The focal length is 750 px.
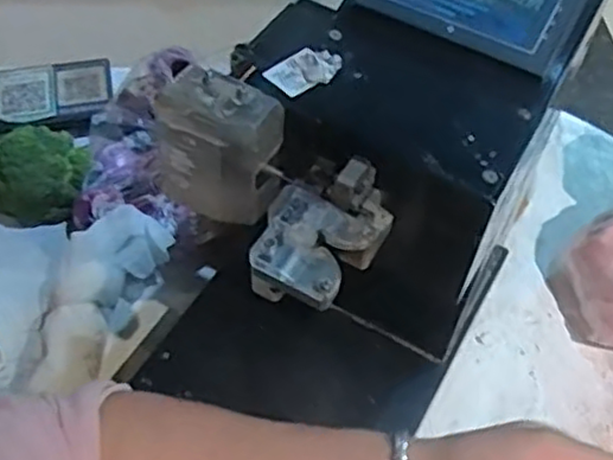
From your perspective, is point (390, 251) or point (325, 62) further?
point (390, 251)

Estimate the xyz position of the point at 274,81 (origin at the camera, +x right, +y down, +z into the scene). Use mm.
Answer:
(-20, -95, 477)

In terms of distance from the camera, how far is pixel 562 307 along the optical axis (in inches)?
32.08

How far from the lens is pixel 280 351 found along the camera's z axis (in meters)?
0.750

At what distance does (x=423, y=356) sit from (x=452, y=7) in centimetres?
35.2

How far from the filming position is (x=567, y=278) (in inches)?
31.43

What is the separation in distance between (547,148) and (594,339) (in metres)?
0.258

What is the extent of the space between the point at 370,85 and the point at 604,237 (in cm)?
40.0

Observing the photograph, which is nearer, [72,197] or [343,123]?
[343,123]

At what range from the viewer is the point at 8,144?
810 mm

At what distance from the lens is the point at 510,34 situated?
0.485 meters

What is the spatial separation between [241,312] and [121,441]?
343 mm

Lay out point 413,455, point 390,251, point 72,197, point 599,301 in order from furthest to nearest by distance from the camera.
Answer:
point 72,197, point 599,301, point 390,251, point 413,455

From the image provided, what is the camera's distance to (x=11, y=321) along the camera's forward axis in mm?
802

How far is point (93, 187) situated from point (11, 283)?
0.134 meters

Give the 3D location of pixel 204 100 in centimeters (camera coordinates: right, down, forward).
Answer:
(-6.0, -7.7, 44.7)

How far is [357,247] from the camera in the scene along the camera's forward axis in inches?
17.42

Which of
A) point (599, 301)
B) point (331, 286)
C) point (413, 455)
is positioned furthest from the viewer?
point (599, 301)

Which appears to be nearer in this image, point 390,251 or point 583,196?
point 390,251

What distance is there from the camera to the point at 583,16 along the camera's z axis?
0.480m

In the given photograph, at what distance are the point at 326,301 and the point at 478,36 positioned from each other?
20.2 centimetres

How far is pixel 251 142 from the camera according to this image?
44.5 cm

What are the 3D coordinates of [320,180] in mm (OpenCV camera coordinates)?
(9, -30, 463)
